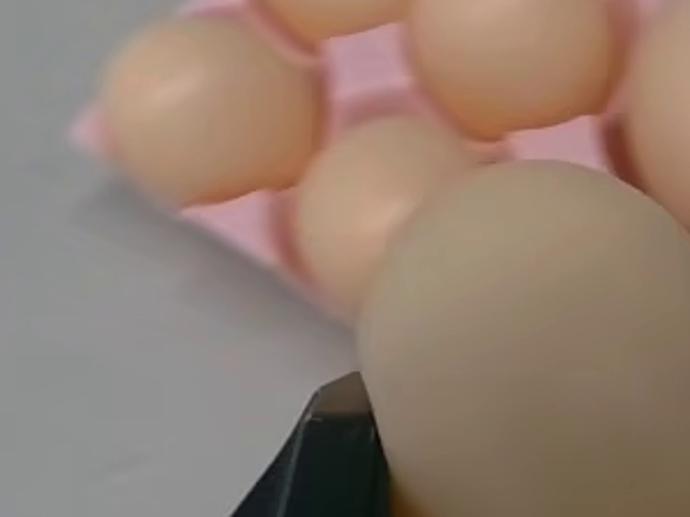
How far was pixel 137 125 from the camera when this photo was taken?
17.3 centimetres

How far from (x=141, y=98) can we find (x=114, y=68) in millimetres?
10

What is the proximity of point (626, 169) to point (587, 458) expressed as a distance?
0.355 feet

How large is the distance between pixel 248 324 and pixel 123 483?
0.040m

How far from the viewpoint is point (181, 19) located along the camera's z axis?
7.27 inches

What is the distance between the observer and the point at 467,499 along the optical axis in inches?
2.84

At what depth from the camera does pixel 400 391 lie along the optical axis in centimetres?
7.5

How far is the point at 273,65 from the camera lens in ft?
0.596

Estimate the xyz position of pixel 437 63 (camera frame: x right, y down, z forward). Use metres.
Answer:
(0.018, -0.036, 0.174)

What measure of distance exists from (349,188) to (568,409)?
0.095 m

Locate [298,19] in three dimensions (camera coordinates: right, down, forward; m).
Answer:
(-0.009, -0.048, 0.191)

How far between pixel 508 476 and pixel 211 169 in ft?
0.372

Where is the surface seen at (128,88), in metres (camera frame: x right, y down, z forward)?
(-0.039, -0.030, 0.174)

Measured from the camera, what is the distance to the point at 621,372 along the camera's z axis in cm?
7.0

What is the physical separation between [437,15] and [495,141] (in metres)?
0.026

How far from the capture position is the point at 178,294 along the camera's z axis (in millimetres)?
200

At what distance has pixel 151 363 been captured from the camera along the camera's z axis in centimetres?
19.3

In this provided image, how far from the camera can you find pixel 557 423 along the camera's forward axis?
70 mm
